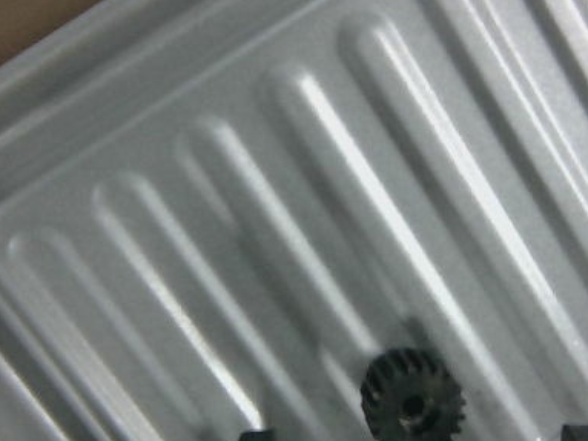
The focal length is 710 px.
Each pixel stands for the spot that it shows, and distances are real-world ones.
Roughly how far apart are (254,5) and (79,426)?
0.096m

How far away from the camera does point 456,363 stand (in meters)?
0.160

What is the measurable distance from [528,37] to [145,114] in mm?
83

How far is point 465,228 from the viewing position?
0.510ft

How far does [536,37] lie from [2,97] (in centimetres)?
10.9

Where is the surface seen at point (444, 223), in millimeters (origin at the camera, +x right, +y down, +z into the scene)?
(33, 1, 155)

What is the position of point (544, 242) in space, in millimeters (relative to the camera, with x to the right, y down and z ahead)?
(56, 5, 157)

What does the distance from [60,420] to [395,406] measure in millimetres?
70

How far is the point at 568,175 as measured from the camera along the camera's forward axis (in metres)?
0.155

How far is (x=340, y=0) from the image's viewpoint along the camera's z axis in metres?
0.147

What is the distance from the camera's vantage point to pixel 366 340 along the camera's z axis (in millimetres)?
158

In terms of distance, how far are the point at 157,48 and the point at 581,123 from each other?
0.302ft

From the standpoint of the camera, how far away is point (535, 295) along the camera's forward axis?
15.9cm

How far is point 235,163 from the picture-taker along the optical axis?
0.151m

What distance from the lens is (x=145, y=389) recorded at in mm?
157

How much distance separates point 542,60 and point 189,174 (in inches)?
3.13

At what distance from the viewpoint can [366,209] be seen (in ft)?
0.505

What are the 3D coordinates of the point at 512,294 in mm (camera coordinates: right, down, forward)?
(49, 17, 158)
